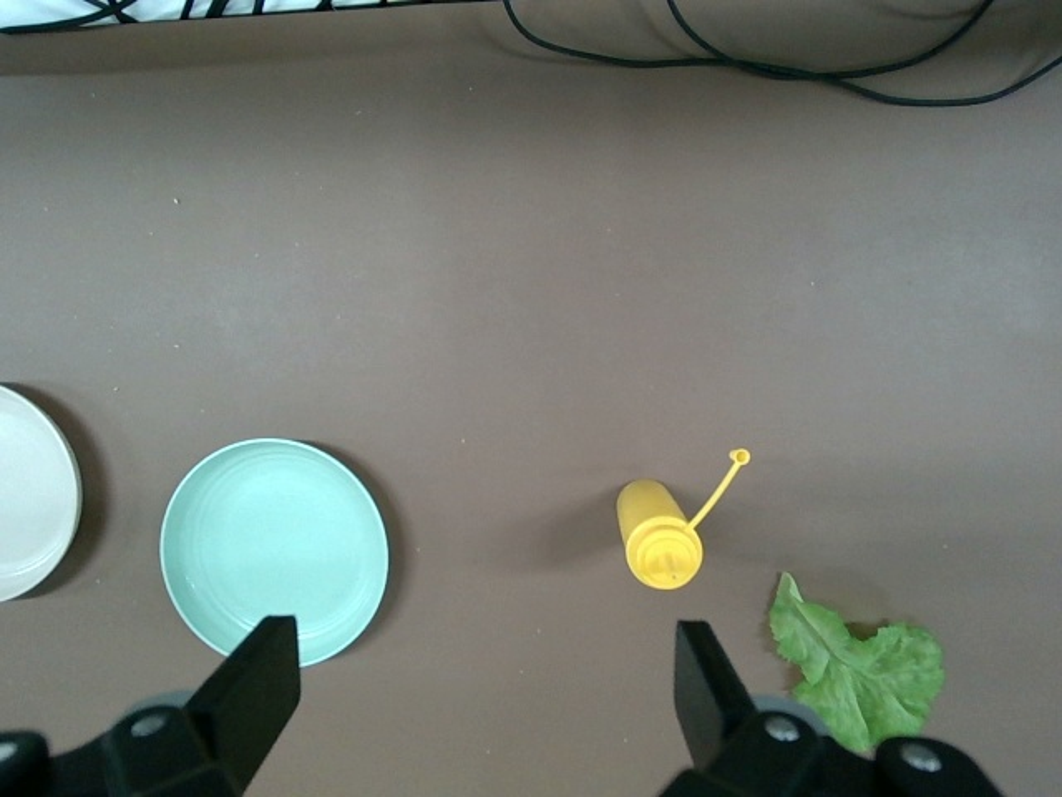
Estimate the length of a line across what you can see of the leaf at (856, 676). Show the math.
True span ≈ 13.8 cm
Opposite edges: (777, 643), (930, 707)
Apparent span = √((930 - 777)² + (707 - 643)²) = 166 px
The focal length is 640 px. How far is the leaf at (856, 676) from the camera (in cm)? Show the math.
Depth = focal length × true span / apparent span = 640 × 13.8 / 166 = 53.2 cm
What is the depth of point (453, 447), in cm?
55.0
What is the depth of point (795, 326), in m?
0.53
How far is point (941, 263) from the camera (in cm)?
51.7
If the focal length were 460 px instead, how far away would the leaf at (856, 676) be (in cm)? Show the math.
Depth = focal length × true span / apparent span = 460 × 13.8 / 166 = 38.2 cm
